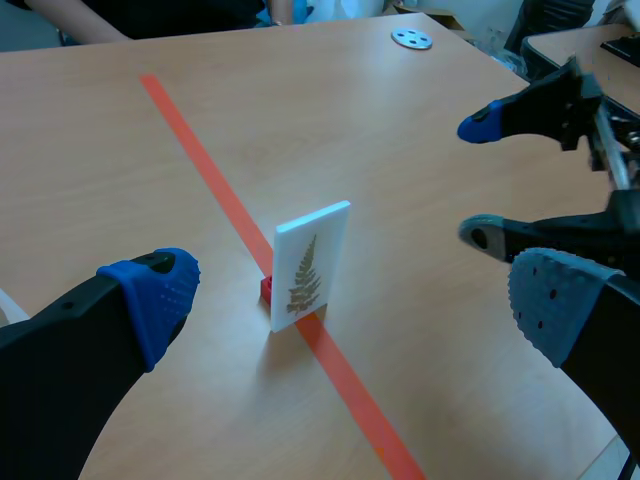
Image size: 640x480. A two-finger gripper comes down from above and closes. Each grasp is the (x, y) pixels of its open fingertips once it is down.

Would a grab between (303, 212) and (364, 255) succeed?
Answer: Yes

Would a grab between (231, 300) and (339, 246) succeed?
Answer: No

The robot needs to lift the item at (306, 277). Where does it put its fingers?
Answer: [[260, 282], [361, 233]]

